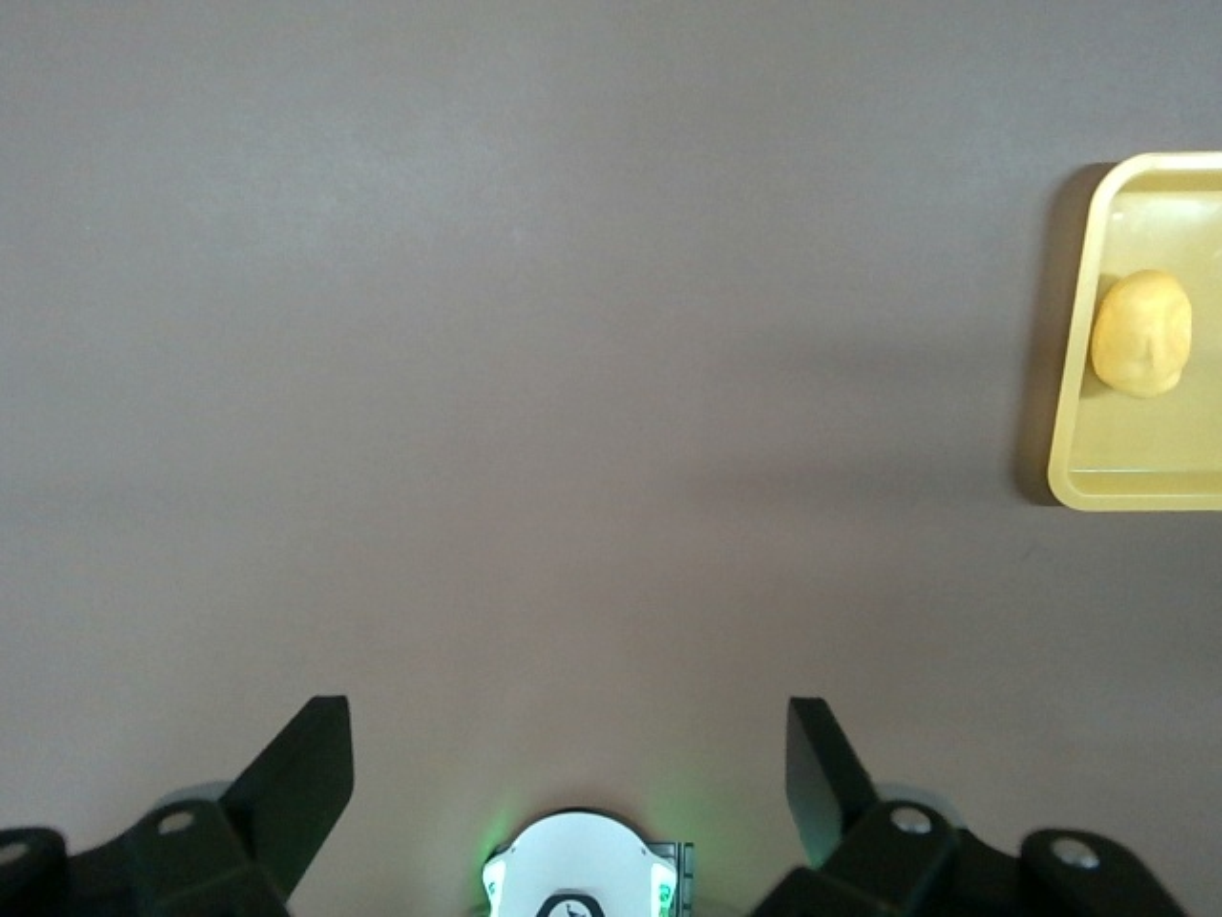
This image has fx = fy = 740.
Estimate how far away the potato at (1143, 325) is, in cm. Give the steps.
Actual size ≈ 9.0 cm
Edges: (1131, 394), (1154, 270)
Size in the image = √((1154 - 1131)² + (394 - 270)²) = 126 px
Depth = focal length × actual size / size in the image = 740 × 9.0 / 126 = 52.9 cm
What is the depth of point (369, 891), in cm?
74.4
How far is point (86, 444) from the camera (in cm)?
62.5
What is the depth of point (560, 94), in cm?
53.4
